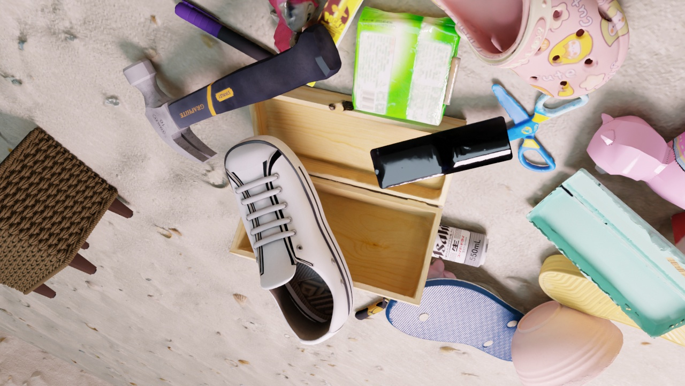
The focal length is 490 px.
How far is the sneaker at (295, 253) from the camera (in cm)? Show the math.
Opposite edges: (247, 138), (329, 337)
Real span parallel to the image plane ≈ 23.6 cm
Span in pixels = √((329 − 247)² + (337 − 138)²) = 215 px
Distance = focal length × real span / span in pixels = 490 × 23.6 / 215 = 53.8 cm
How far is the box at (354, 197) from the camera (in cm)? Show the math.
Opposite edges: (254, 128), (451, 176)
Real span parallel to the image plane ≈ 25.0 cm
Span in pixels = √((451 − 254)² + (176 − 128)²) = 203 px
Distance = focal length × real span / span in pixels = 490 × 25.0 / 203 = 60.3 cm
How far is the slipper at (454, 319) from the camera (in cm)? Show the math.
Opposite edges: (389, 301), (514, 333)
Real span parallel to the image plane ≈ 19.3 cm
Span in pixels = √((514 − 389)² + (333 − 301)²) = 129 px
Distance = focal length × real span / span in pixels = 490 × 19.3 / 129 = 73.3 cm
